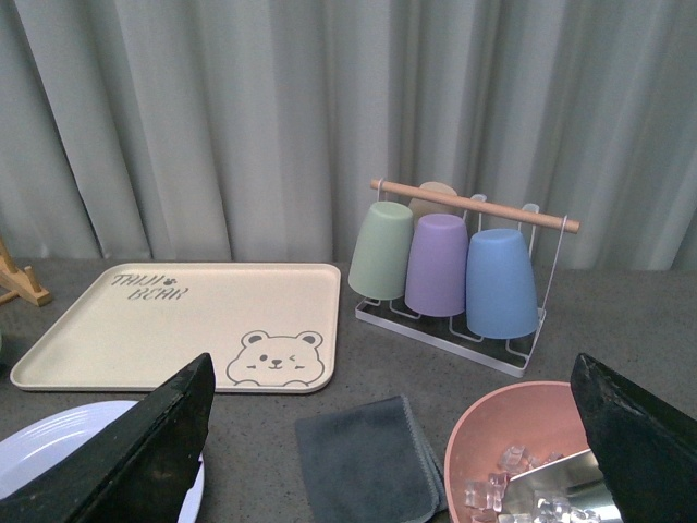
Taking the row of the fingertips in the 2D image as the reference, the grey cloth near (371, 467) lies below it.
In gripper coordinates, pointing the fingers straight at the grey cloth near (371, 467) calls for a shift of 1 cm to the right and 29 cm down.
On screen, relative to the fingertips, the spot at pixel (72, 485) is lower.
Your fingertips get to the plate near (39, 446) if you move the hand 30 cm to the left, 28 cm down and 19 cm forward.
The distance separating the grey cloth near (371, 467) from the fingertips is 34 cm.
